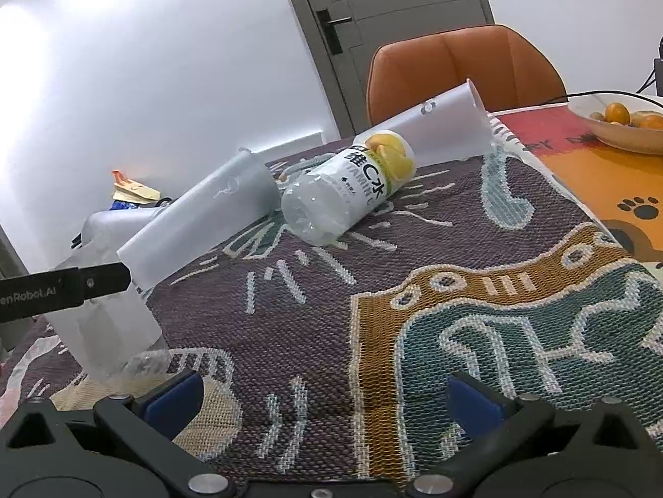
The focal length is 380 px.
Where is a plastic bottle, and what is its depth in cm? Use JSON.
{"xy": [332, 196], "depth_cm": 30.7}
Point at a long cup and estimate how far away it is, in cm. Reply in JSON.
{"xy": [446, 128], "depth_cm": 35.7}
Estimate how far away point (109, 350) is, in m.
0.214
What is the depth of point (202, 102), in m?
1.710
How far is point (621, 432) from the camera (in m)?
0.063
